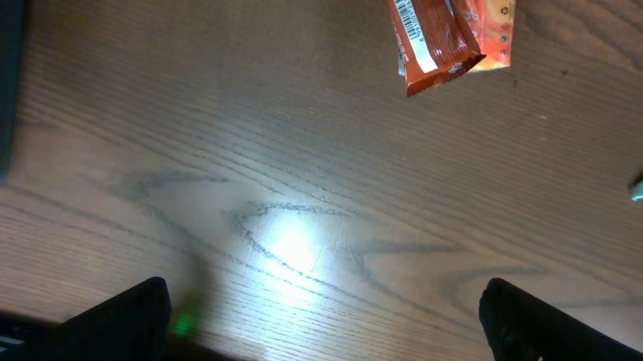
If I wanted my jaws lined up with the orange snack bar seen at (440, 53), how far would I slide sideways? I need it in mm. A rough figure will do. 71 to the right
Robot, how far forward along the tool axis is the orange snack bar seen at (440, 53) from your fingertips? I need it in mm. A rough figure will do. 138
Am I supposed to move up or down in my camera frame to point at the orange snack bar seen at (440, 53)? up
